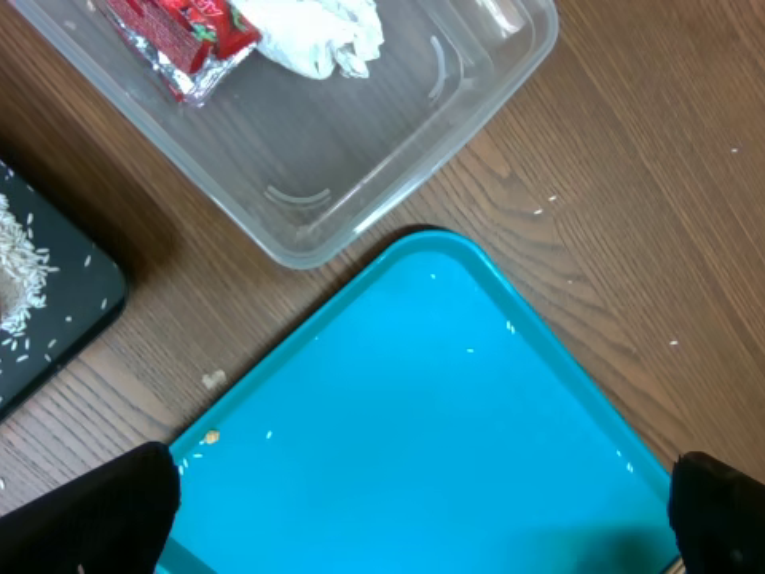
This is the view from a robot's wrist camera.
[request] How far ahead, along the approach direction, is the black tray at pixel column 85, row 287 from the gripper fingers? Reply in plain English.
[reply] Only counting the approach direction, the black tray is forward of the fingertip plane by 19.7cm.
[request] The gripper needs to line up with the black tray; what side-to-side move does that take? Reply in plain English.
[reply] The TCP must translate sideways to align with the black tray, by 19.8cm to the left.
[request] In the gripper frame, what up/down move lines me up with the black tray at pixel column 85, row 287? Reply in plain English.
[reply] In the gripper's own frame, the vertical correction needed to align with the black tray at pixel column 85, row 287 is 5.8cm down.
